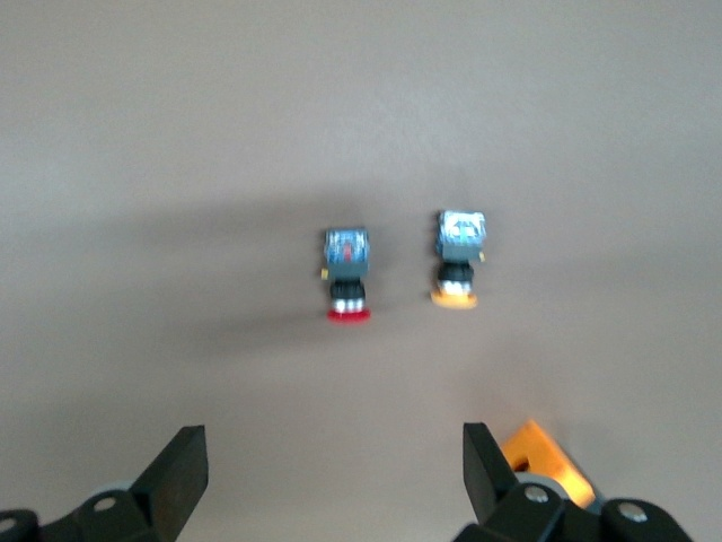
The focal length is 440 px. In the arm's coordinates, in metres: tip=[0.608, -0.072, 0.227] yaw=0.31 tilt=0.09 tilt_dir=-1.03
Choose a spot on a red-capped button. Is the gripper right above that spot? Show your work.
Red-capped button: at (348, 273)
Where the gripper would land: (342, 295)
Error right in the image ≈ 0.005 m
Error up in the image ≈ 0.018 m
Image right, in the arm's axes = (cos(yaw), sin(yaw)) = (cos(0.31), sin(0.31)) = (0.952, 0.305)
Image up, in the arm's axes = (-sin(yaw), cos(yaw)) = (-0.305, 0.952)
Move = error right · image right + error up · image up = 0.005 · (0.952, 0.305) + 0.018 · (-0.305, 0.952) = (-0.001, 0.019) m
New position = tip + move = (0.608, -0.072) + (-0.001, 0.019) = (0.607, -0.053) m
Length of the move = √((-0.001)² + 0.019²) = 0.019 m
Lined up (within 0.02 m)? 0.019 < 0.02, so yes
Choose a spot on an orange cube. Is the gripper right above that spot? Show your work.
Orange cube: at (549, 463)
Where the gripper would land: (342, 295)
Error right in the image ≈ 0.173 m
Error up in the image ≈ -0.145 m
Image right, in the arm's axes = (cos(yaw), sin(yaw)) = (cos(0.31), sin(0.31)) = (0.952, 0.305)
Image up, in the arm's axes = (-sin(yaw), cos(yaw)) = (-0.305, 0.952)
Move = error right · image right + error up · image up = 0.173 · (0.952, 0.305) + (-0.145) · (-0.305, 0.952) = (0.209, -0.085) m
New position = tip + move = (0.608, -0.072) + (0.209, -0.085) = (0.817, -0.157) m
Length of the move = √(0.209² + (-0.085)²) = 0.226 m
Lined up (within 0.02 m)? 0.226 ≥ 0.02, so no
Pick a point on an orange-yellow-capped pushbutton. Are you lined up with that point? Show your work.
Orange-yellow-capped pushbutton: at (460, 259)
Where the gripper would land: (342, 295)
Error right in the image ≈ 0.096 m
Error up in the image ≈ 0.029 m
Image right, in the arm's axes = (cos(yaw), sin(yaw)) = (cos(0.31), sin(0.31)) = (0.952, 0.305)
Image up, in the arm's axes = (-sin(yaw), cos(yaw)) = (-0.305, 0.952)
Move = error right · image right + error up · image up = 0.096 · (0.952, 0.305) + 0.029 · (-0.305, 0.952) = (0.083, 0.057) m
New position = tip + move = (0.608, -0.072) + (0.083, 0.057) = (0.691, -0.015) m
Length of the move = √(0.083² + 0.057²) = 0.101 m
Lined up (within 0.02 m)? 0.101 ≥ 0.02, so no
